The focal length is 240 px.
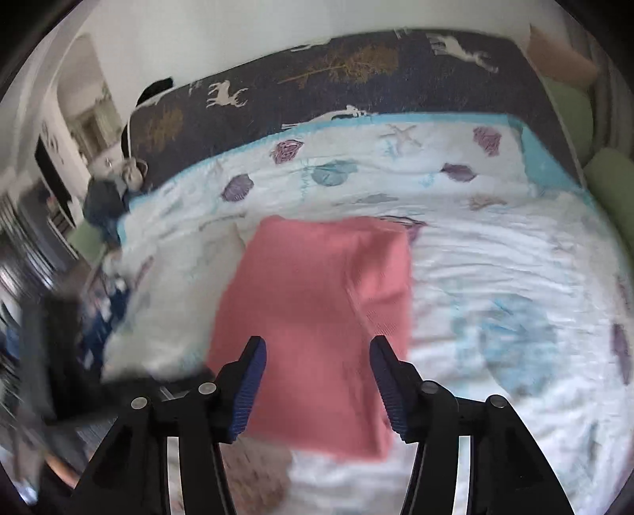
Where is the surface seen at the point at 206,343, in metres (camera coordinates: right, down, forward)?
(-0.125, 0.073, 0.245)

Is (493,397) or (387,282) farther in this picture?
(387,282)

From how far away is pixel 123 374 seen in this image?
238 millimetres

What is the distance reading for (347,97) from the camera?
598 mm

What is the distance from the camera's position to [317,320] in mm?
207

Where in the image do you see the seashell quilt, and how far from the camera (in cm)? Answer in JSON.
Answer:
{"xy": [495, 254], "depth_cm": 23.5}

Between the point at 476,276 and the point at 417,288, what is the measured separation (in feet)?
0.234

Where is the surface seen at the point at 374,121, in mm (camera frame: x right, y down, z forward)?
(146, -414, 540)

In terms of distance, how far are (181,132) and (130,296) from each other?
813mm

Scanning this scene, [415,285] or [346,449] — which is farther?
[415,285]

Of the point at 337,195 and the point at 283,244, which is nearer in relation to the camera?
the point at 283,244

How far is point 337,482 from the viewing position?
0.424 ft

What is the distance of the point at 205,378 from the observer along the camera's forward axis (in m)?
0.179

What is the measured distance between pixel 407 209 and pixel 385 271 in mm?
155

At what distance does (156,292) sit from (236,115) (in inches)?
29.92

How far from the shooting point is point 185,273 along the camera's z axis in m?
0.350

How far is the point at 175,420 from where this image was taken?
5.9 cm

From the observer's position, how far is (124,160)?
806mm
